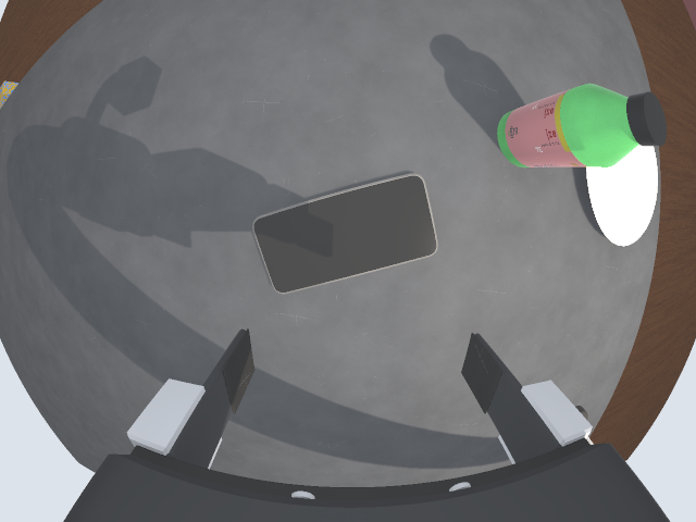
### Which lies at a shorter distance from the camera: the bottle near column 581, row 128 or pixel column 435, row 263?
The bottle near column 581, row 128

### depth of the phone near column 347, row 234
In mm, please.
227 millimetres

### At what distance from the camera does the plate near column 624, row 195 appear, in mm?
210 millimetres

